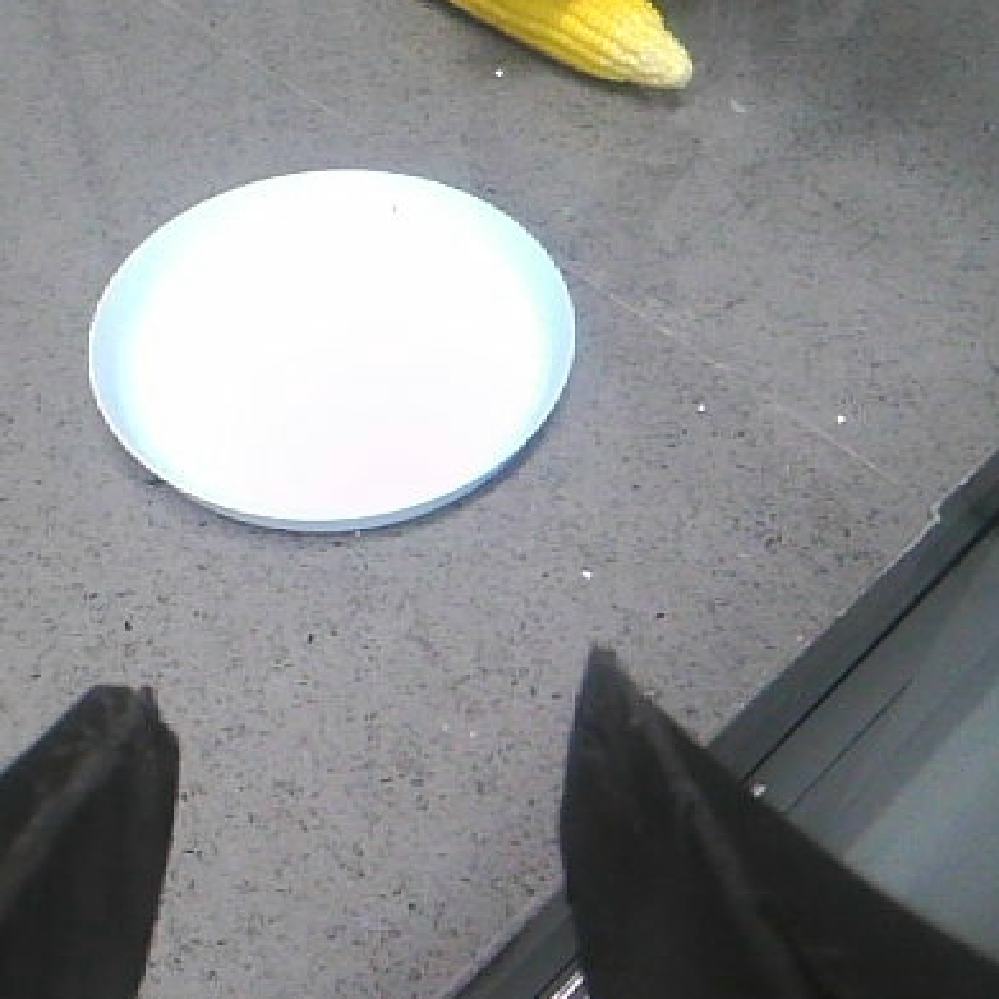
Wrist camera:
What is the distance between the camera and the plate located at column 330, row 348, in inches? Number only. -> 19.3
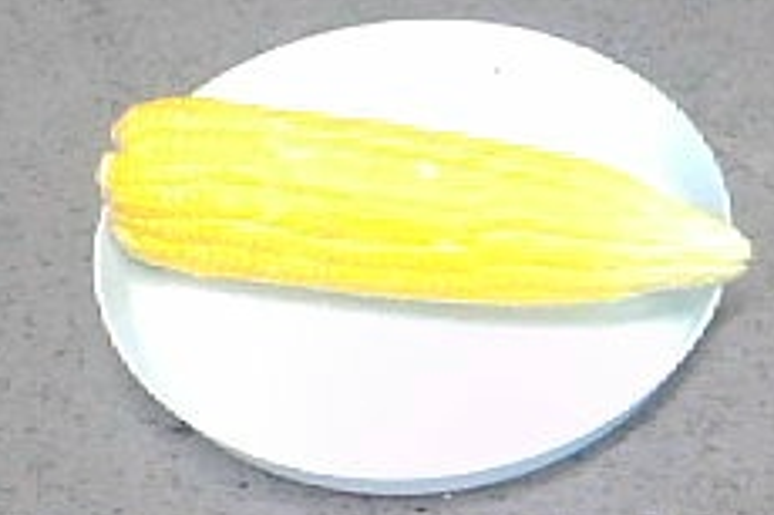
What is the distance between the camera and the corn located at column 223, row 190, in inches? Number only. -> 17.7
